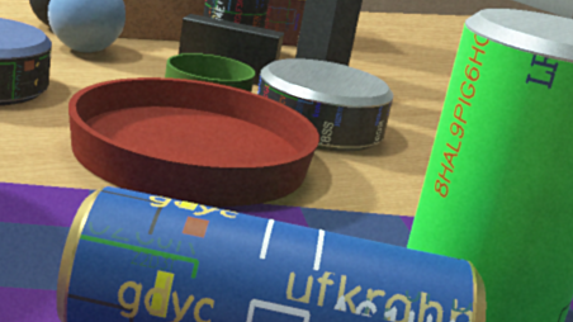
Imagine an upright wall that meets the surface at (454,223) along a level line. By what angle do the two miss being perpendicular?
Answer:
90°
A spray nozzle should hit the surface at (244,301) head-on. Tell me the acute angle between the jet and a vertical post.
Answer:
64°
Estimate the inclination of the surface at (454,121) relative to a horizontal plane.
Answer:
90°
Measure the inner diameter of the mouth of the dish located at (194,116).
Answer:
13 cm
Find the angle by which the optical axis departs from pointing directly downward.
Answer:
69°
